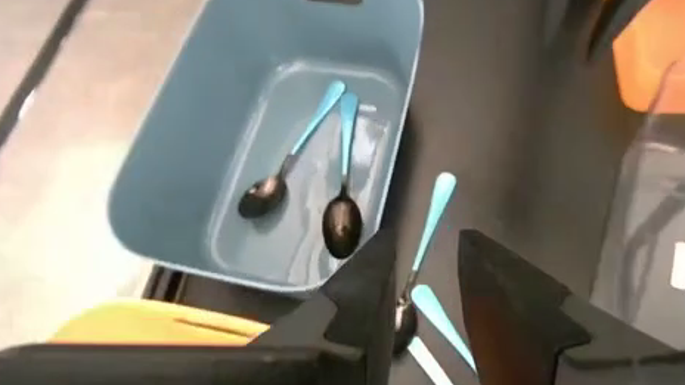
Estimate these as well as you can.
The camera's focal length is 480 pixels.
1. Measuring the gap starting at the gripper and ending at the teal handle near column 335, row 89, which direction would the ruler point, from the camera's view, right or left?
Left
2. If someone wants to set a spoon beside the teal handle on the side opposite the gripper, which side, left or right, in the camera's view should they use?
Left
